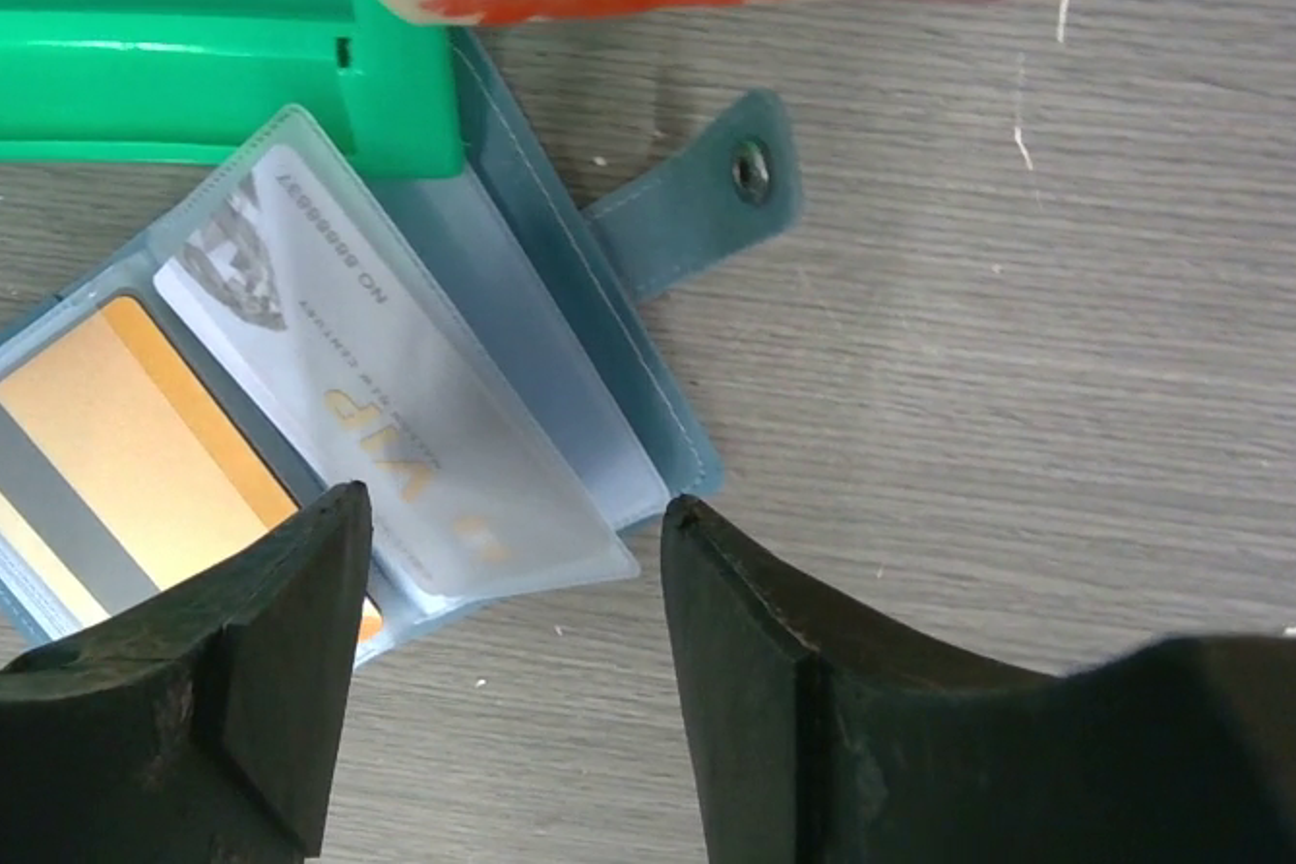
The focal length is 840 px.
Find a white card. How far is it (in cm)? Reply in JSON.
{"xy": [392, 409], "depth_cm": 15.2}
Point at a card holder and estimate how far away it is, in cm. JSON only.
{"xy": [529, 332], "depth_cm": 15.6}
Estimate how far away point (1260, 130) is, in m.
0.149
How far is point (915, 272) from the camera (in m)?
0.161
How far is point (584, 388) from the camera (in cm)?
16.0
